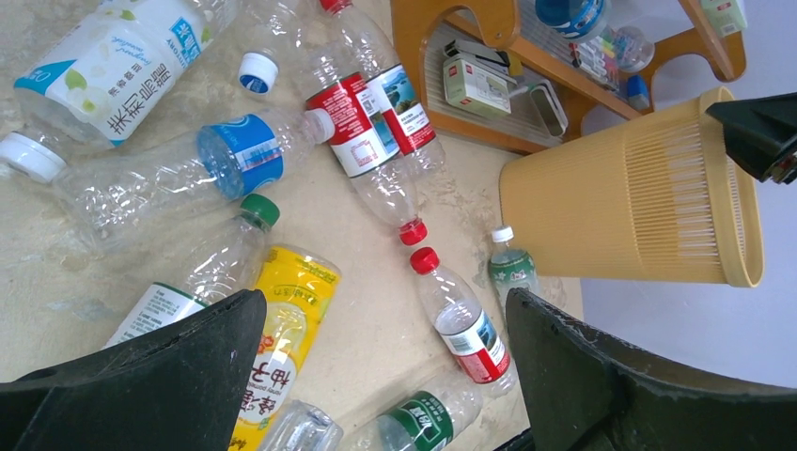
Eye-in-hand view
If the yellow bottle at pixel (300, 277) and the white-labelled bottle at pixel (455, 312) swapped places, on which side of the white-labelled bottle at pixel (455, 312) would the yellow bottle at pixel (300, 277) then be in the image, left or right? Answer: right
If the yellow bottle at pixel (300, 277) and the white-labelled bottle at pixel (455, 312) were lined up directly in front of the lens without changing how far each is from it, which would be at least partly hidden, the yellow bottle at pixel (300, 277) or the white-labelled bottle at pixel (455, 312)? Answer: the white-labelled bottle
If a cloth is pulled across the picture starting from the right edge, which gets covered first: the yellow bottle at pixel (300, 277) or the white-labelled bottle at pixel (455, 312)? Answer: the white-labelled bottle
